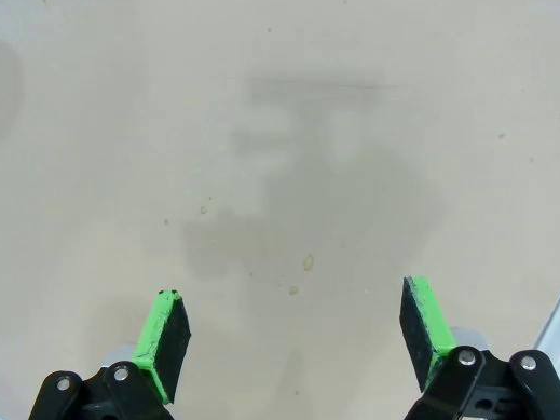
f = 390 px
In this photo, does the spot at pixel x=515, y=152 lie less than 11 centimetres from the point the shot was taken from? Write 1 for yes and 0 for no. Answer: 0
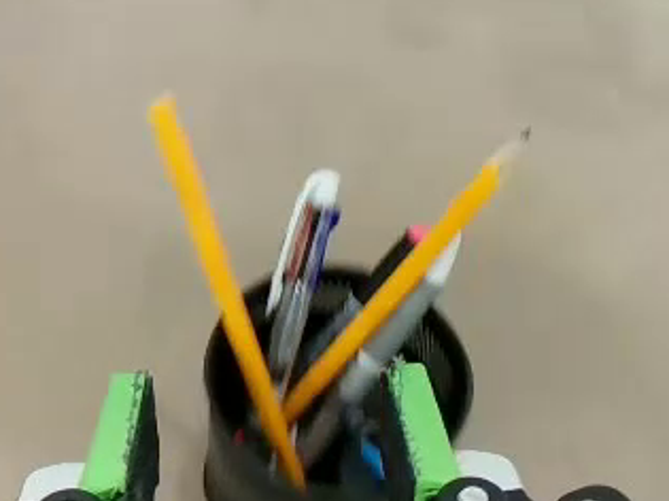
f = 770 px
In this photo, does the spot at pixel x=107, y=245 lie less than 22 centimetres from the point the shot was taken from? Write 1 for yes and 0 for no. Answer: 0
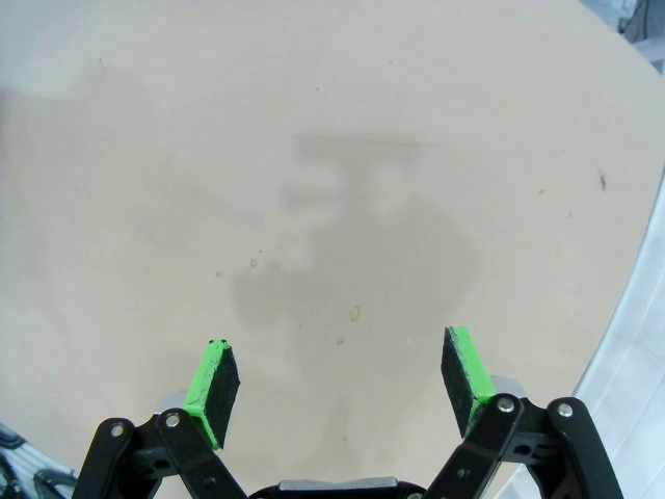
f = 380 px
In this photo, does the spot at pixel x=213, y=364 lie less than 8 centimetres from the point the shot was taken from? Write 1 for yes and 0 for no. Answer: 0
